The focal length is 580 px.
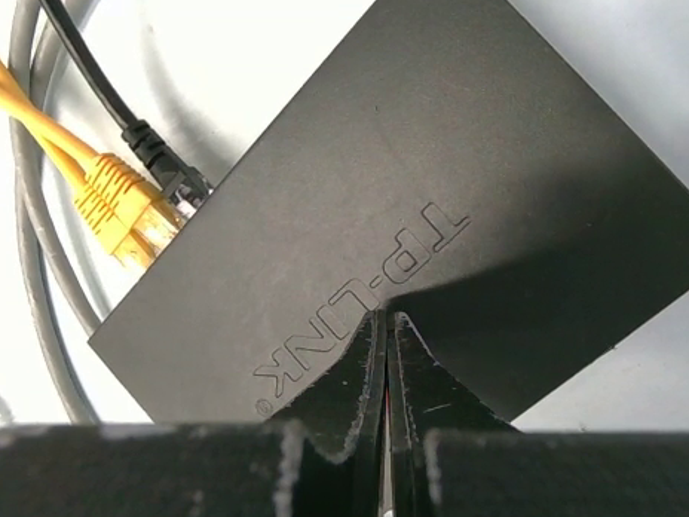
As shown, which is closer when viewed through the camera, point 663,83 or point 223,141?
point 663,83

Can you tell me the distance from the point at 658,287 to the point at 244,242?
105 mm

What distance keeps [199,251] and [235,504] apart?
0.14 m

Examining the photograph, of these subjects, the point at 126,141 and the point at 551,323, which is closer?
the point at 551,323

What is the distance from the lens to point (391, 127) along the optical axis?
143 millimetres

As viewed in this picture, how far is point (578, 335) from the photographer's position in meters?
0.14

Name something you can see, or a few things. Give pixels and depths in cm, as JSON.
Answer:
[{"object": "black plug", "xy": [164, 173], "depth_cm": 18.1}, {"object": "yellow plug", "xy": [118, 204], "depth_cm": 18.6}]

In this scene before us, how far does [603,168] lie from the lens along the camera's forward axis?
4.98 inches

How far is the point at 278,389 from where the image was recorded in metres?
0.17

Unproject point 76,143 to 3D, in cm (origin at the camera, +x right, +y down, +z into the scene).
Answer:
(-8.4, -3.6, 19.0)

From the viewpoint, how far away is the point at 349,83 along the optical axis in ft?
0.47

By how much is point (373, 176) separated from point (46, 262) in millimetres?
148

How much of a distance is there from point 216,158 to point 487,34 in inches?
3.92

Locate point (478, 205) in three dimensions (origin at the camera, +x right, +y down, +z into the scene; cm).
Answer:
(3.3, -1.3, 13.8)

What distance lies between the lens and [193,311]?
0.562 feet

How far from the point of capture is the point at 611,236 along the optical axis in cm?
12.8

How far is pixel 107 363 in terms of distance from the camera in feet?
0.61

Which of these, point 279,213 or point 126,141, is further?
point 126,141
